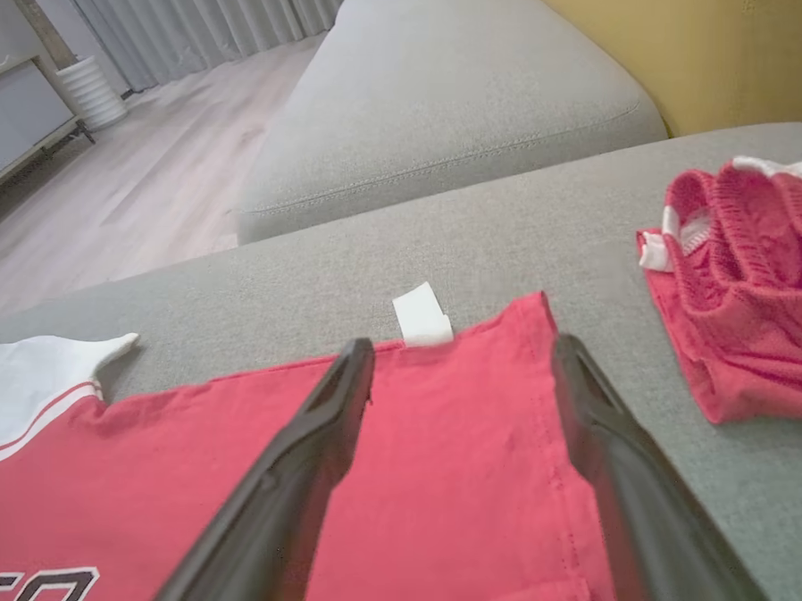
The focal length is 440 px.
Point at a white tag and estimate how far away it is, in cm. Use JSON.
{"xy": [421, 315], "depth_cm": 25.4}
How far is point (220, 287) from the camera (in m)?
0.335
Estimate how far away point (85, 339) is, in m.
0.328
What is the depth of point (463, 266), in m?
0.283
